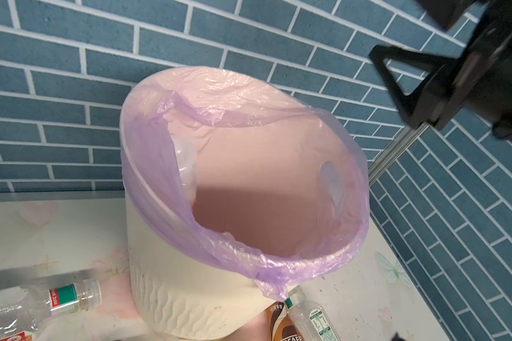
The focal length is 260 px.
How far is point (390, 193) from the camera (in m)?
0.821
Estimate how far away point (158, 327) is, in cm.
37.9
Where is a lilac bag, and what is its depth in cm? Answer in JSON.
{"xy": [273, 188], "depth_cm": 44.8}
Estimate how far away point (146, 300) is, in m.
0.338
